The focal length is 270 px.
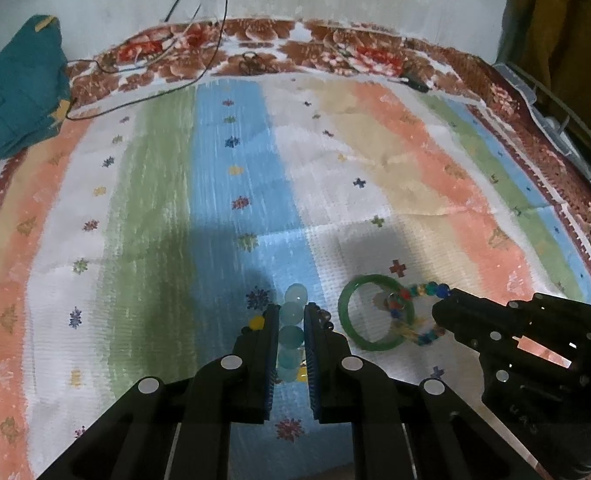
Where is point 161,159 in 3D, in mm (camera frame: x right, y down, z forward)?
(-180, -110, 319)

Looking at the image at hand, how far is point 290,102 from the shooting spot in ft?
1.421

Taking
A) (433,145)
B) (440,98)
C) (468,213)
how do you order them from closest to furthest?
(468,213)
(433,145)
(440,98)

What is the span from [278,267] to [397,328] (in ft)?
0.413

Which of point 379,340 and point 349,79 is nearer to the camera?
point 379,340

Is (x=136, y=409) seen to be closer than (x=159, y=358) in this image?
Yes

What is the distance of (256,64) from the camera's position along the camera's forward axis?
0.528 metres

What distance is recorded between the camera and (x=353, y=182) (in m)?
0.319

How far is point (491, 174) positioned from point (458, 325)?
1.436 feet

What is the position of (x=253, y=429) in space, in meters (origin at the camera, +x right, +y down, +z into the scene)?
(-0.032, 0.146, 0.167)

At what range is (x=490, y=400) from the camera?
0.079m

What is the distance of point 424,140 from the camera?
41.5 centimetres

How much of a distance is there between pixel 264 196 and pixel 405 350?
218 millimetres

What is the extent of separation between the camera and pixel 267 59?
1.760 ft

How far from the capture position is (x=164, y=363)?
18.4cm

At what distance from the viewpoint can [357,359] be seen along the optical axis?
0.252ft

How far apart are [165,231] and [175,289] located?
0.227 feet
